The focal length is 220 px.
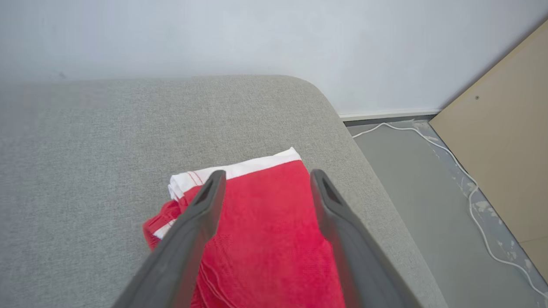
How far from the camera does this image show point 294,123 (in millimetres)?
314

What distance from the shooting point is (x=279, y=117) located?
1.025 feet

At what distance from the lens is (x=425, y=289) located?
221mm

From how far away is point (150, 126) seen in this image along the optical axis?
9.66 inches

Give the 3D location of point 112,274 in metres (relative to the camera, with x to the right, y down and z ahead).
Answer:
(-0.126, 0.094, 0.162)

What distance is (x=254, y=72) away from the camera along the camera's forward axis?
0.490 metres

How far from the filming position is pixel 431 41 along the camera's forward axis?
0.568 meters

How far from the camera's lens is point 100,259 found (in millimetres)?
164

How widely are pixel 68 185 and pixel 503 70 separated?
3.722ft

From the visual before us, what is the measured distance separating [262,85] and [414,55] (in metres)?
0.512

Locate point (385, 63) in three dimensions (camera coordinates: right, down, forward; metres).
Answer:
(0.313, -0.255, 0.592)

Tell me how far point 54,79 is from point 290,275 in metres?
0.514

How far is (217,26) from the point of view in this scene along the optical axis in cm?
38.3

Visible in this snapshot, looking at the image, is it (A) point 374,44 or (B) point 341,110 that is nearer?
(A) point 374,44

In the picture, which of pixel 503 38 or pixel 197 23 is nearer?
pixel 197 23

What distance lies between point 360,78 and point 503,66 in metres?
0.540

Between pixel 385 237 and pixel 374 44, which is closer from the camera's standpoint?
pixel 385 237
